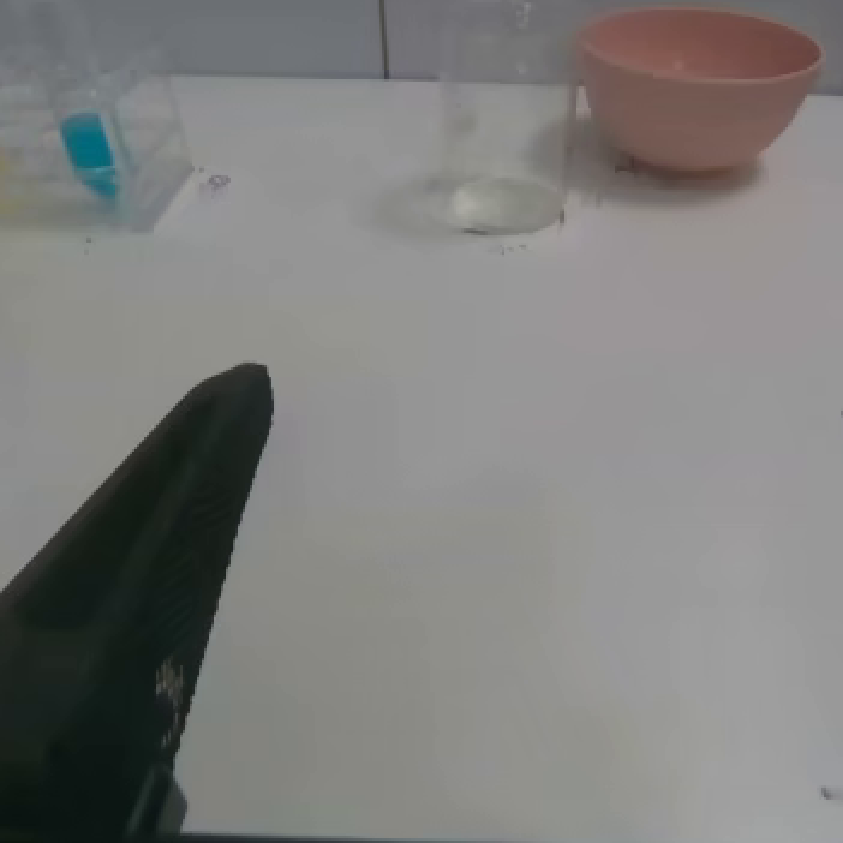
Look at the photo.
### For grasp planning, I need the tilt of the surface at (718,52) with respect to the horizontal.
65 deg

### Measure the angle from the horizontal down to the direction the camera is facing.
42 deg

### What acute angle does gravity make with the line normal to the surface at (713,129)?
71 deg

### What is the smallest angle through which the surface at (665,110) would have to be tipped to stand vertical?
18 deg

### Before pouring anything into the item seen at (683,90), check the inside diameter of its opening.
14 cm

